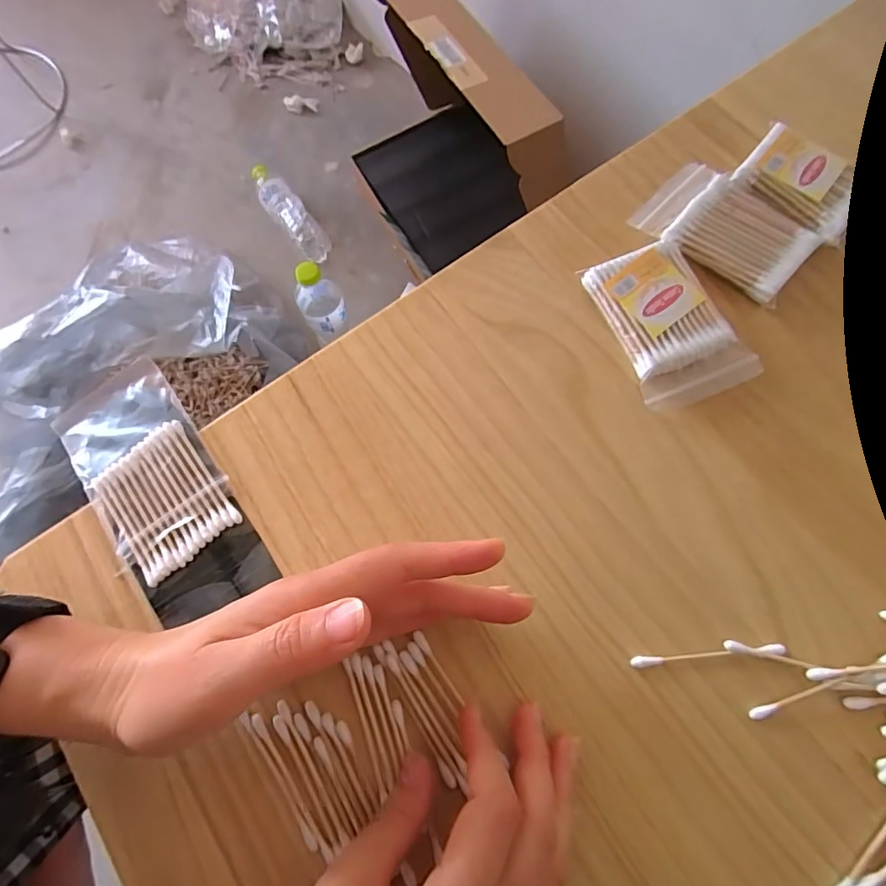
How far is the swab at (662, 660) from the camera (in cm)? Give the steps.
Edges: (628, 662), (786, 648)
True size ~ 7.4 cm
Size in pixels = sqrt((786 - 628)**2 + (662 - 648)**2) = 159 px
Focal length ~ 510 px
Depth = focal length * true size / size in pixels = 510 * 7.4 / 159 = 23.7 cm
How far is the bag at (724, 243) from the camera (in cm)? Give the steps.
Edges: (660, 187), (797, 270)
True size ~ 9.5 cm
Size in pixels = sqrt((797 - 660)**2 + (270 - 187)**2) = 160 px
Depth = focal length * true size / size in pixels = 510 * 9.5 / 160 = 30.3 cm
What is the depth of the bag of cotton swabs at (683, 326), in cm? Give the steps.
Edges: (633, 251), (710, 396)
True size ~ 9.2 cm
Size in pixels = sqrt((710 - 633)**2 + (396 - 251)**2) = 164 px
Depth = focal length * true size / size in pixels = 510 * 9.2 / 164 = 28.6 cm
